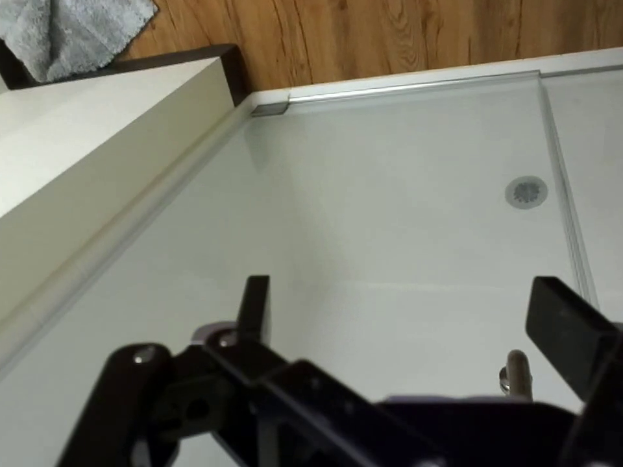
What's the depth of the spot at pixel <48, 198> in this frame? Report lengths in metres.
approximately 0.785 m

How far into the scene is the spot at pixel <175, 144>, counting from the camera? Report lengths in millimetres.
approximately 1077 mm

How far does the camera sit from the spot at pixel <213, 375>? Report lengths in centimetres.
approximately 11.0 cm

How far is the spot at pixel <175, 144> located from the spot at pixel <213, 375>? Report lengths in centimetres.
approximately 103.4 cm

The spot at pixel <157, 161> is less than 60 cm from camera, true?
no

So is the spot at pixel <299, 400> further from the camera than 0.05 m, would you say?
yes

